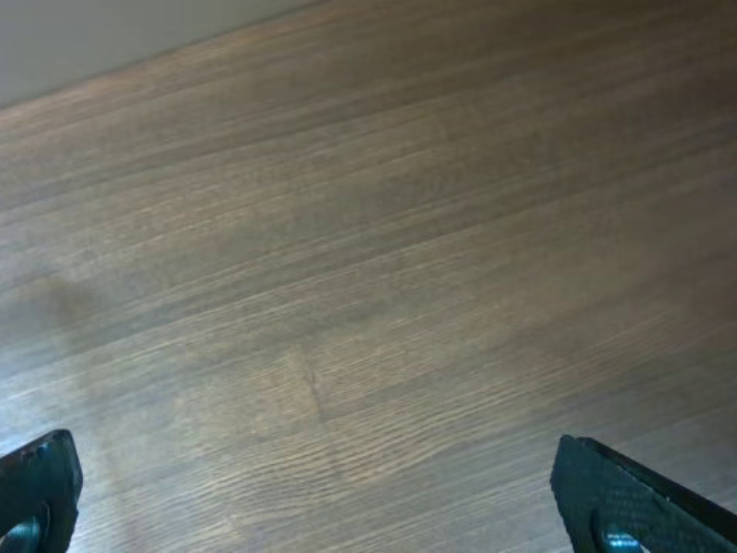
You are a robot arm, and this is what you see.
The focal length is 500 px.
The spot at (670, 506) or the spot at (338, 469): which one is farther away from the camera? Use a full sentence.

Depth comparison of the spot at (670, 506) and the spot at (338, 469): the farther is the spot at (338, 469).

Not the pixel distance, the real one: how far is the spot at (349, 487) from the spot at (578, 169)? Use a full sentence.

Measured point to point, the spot at (349, 487) and the spot at (578, 169) are 11.6 in apart.

Report the depth value at the spot at (731, 177). Tell me briefly.

The spot at (731, 177) is at a depth of 16.0 in.

Please determine how far apart the spot at (731, 177) and the spot at (367, 507) are. Use a full sentence.

In the real scene, the spot at (731, 177) and the spot at (367, 507) are separated by 14.6 in, point to point.

